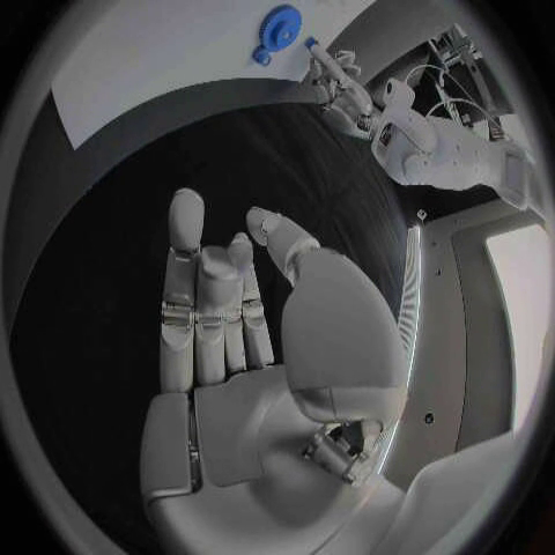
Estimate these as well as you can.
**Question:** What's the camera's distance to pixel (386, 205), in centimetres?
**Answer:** 159.4cm.

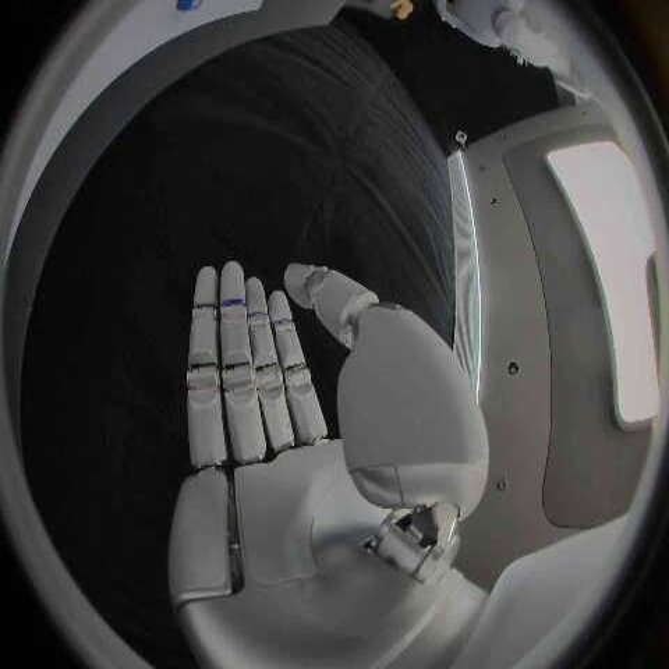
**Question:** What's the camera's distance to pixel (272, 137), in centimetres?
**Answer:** 58.0cm.

